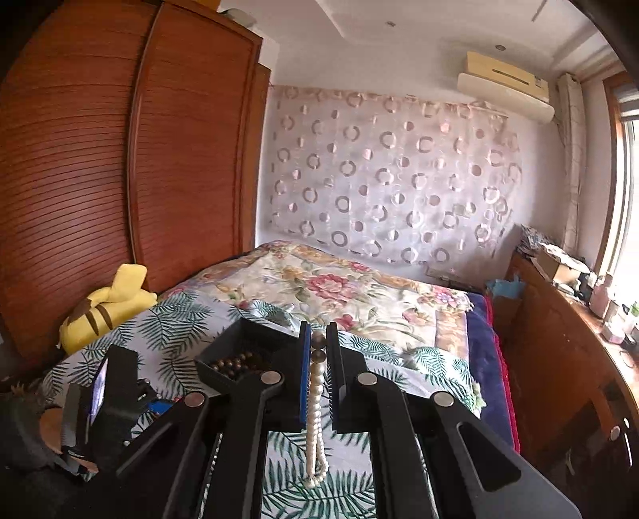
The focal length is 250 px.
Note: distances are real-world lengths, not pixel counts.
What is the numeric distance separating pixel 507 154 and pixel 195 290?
225.1 cm

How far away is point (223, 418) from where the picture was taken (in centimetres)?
6.5

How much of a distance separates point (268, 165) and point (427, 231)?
1613 mm

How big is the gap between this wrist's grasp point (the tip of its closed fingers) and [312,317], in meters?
0.869

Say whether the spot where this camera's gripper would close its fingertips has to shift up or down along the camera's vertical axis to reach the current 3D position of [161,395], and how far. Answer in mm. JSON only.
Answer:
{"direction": "down", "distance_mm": 158}

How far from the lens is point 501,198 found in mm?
1537

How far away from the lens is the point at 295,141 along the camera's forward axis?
2.062 m

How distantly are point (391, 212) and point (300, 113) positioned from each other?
123.5 centimetres

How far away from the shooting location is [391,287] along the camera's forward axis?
1.324m

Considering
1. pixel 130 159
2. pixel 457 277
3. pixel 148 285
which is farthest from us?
pixel 457 277

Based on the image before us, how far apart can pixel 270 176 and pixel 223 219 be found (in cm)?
114.3

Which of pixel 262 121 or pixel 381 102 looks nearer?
pixel 381 102

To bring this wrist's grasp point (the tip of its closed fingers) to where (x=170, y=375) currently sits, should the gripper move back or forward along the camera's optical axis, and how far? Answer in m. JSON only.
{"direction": "forward", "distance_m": 0.196}

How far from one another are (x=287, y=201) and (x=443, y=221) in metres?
1.441

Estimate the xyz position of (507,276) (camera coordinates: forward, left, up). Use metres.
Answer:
(1.648, -1.619, -0.060)

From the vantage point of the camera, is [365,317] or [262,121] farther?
[262,121]

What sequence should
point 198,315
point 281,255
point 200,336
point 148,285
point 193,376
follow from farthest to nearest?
1. point 281,255
2. point 148,285
3. point 198,315
4. point 200,336
5. point 193,376

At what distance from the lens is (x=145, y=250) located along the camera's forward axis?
0.874 m

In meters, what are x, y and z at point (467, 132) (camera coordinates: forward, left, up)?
(1.481, -1.196, 1.102)

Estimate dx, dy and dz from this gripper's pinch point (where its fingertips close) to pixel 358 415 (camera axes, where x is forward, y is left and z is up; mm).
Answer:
(-61, -12, -10)

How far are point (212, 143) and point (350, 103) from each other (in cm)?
133.6

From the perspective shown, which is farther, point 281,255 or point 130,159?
point 281,255

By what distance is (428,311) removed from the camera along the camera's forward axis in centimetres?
112.1

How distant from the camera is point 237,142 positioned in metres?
1.214

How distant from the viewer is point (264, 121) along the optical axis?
2.087 metres

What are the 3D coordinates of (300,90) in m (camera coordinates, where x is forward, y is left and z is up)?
(1.856, 0.168, 1.682)

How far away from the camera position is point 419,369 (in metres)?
0.693
